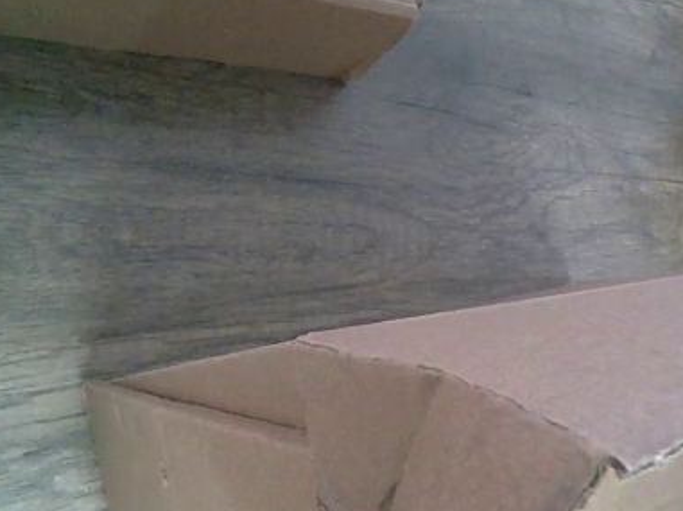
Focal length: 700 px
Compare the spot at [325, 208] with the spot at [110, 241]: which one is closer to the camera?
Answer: spot at [110, 241]
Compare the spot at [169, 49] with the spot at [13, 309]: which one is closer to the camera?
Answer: spot at [13, 309]
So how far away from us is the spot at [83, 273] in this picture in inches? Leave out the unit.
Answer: 10.6
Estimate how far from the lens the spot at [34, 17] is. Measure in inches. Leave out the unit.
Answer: 10.3
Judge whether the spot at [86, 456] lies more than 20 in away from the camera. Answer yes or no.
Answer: No
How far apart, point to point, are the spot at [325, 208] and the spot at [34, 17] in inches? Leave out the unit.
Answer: 5.2
